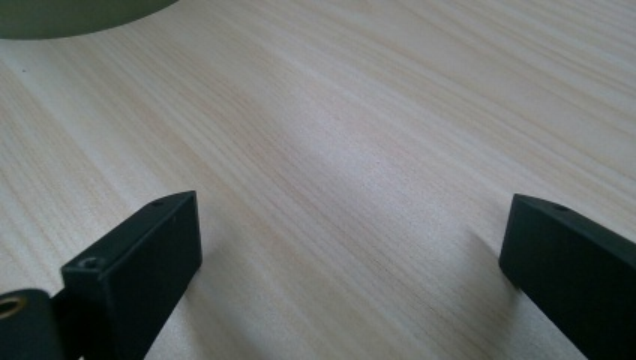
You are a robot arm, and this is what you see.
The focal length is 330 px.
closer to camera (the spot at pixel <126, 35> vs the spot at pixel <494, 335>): the spot at pixel <494, 335>
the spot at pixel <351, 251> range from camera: 4.0 inches
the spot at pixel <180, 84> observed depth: 5.2 inches
